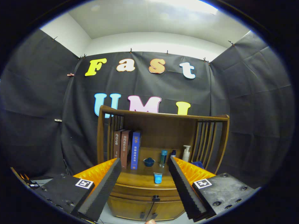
Prompt: Find the depth of the dark bowl near (149, 162). (in millimetres)
Response: 580 mm

Prompt: What's the camera's distance to the teal bottle near (163, 158)? (in millimetres)
Response: 592 mm

Prompt: Which is closer: the small blue cup near (158, 177), the white pump bottle near (186, 153)?
Response: the small blue cup

Prompt: Please report the distance between the lens and the bench near (140, 180). (in millimetres)
Response: 408 mm

Prompt: What's the distance to the point at (201, 91) from the camera position? (in millimetres)
Response: 1161 mm

Prompt: How far is the teal bottle near (163, 158) away from the drawer near (143, 193)? (in millimetres)
Response: 301 mm

